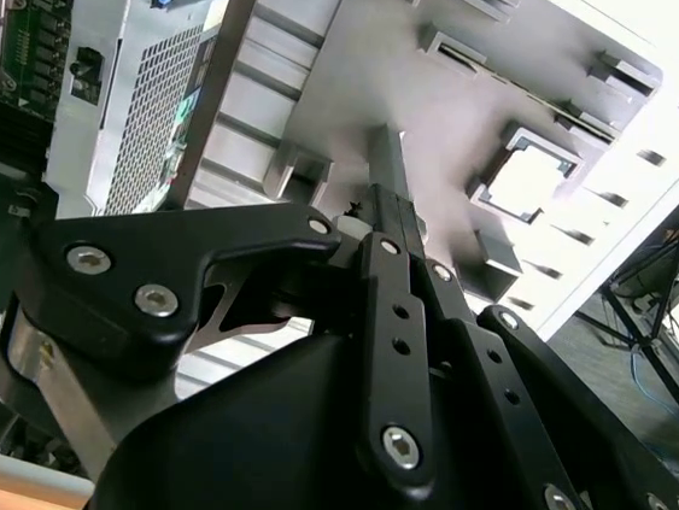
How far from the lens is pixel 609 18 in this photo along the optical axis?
0.299 metres

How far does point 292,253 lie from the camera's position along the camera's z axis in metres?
0.104

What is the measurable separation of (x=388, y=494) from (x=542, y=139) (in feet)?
1.054

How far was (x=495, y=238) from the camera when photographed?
0.388 m

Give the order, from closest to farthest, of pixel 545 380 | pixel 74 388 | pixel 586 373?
pixel 74 388 < pixel 545 380 < pixel 586 373

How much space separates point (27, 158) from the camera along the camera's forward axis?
0.350 metres

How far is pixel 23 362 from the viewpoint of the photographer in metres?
0.081

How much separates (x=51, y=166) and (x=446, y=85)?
0.803 ft

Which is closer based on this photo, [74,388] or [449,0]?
[74,388]

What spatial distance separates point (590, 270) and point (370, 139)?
0.745ft

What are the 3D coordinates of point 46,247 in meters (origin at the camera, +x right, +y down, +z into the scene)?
(-0.045, -0.001, 0.073)

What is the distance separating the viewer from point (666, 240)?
4.253ft

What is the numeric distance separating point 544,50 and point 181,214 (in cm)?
29.9

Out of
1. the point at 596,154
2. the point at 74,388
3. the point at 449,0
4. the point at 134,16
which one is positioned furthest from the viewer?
the point at 596,154

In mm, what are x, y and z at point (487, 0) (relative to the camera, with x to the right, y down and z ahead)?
(88, -150, 276)

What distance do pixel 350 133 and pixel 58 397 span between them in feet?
0.977

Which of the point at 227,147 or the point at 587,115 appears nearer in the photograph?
the point at 587,115

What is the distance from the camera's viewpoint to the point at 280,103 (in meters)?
0.343

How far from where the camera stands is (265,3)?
0.307 metres

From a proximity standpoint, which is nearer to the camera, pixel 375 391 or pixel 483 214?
pixel 375 391

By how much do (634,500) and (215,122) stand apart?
13.32 inches

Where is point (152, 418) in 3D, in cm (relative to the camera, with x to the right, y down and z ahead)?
(-2.4, 2.1, 6.2)

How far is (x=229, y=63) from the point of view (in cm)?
31.3
